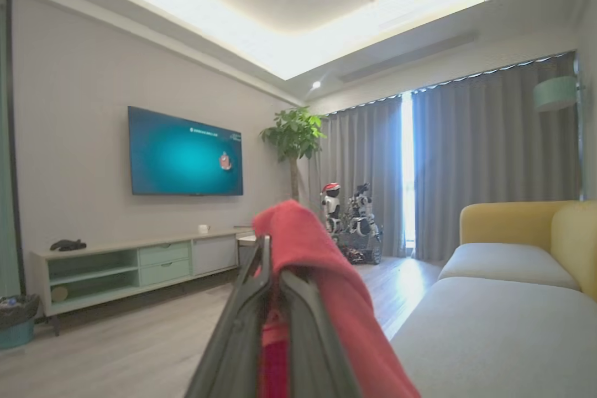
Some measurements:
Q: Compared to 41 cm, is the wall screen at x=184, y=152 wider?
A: yes
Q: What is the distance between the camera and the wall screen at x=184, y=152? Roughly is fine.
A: The depth is 99 in.
